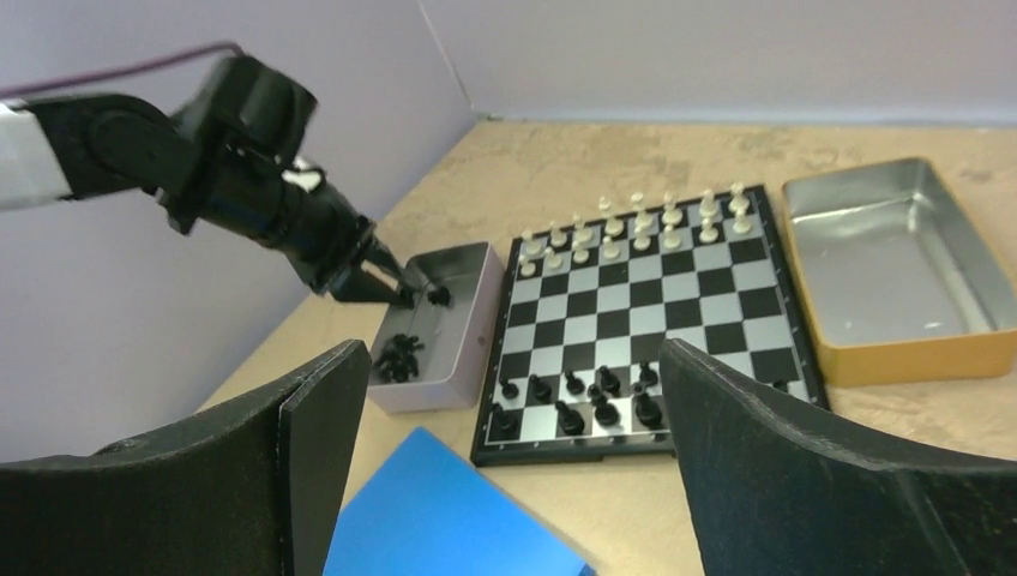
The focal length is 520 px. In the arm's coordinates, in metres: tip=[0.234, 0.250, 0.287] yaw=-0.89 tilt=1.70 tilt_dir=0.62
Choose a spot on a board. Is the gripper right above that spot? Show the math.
Board: at (591, 315)
Spot straight below the gripper: below the picture
Gap right in the picture ≈ -0.029 m
Gap up in the picture ≈ 0.255 m
Picture right, in the arm's axes = (cos(yaw), sin(yaw)) = (cos(-0.89), sin(-0.89)) = (0.629, -0.777)
Picture up, in the arm's axes = (-sin(yaw), cos(yaw)) = (0.777, 0.629)
Move = gap right × picture right + gap up × picture up = -0.029 × (0.629, -0.777) + 0.255 × (0.777, 0.629) = (0.180, 0.183) m
Target = tip + move = (0.234, 0.250) + (0.180, 0.183) = (0.414, 0.433) m
Length of the move = √(0.180² + 0.183²) = 0.257 m
Lined up (within 0.02 m)? 0.257 ≥ 0.02, so no
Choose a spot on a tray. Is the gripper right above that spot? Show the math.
Tray: at (902, 279)
Spot straight below the gripper: below the picture
Gap right in the picture ≈ 0.224 m
Gap up in the picture ≈ 0.214 m
Picture right, in the arm's axes = (cos(yaw), sin(yaw)) = (cos(-0.89), sin(-0.89)) = (0.629, -0.777)
Picture up, in the arm's axes = (-sin(yaw), cos(yaw)) = (0.777, 0.629)
Move = gap right × picture right + gap up × picture up = 0.224 × (0.629, -0.777) + 0.214 × (0.777, 0.629) = (0.307, -0.039) m
Target = tip + move = (0.234, 0.250) + (0.307, -0.039) = (0.541, 0.211) m
Length of the move = √(0.307² + (-0.039)²) = 0.309 m
Lined up (within 0.02 m)? 0.309 ≥ 0.02, so no
